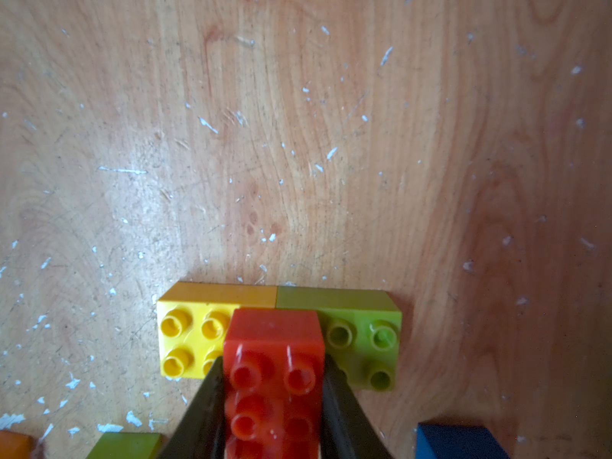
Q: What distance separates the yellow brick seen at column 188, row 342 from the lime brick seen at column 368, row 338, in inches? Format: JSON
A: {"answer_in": 3}
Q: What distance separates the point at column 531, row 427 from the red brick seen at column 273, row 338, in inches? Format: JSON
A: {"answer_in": 5}
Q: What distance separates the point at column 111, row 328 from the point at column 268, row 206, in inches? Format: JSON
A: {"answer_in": 4}
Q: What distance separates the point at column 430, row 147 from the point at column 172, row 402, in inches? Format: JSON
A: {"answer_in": 6}
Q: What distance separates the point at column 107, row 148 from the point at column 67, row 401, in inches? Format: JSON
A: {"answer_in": 5}
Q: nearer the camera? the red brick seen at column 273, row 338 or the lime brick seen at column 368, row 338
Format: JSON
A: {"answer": "red brick"}
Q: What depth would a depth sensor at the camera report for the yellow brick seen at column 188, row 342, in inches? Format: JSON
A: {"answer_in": 4}
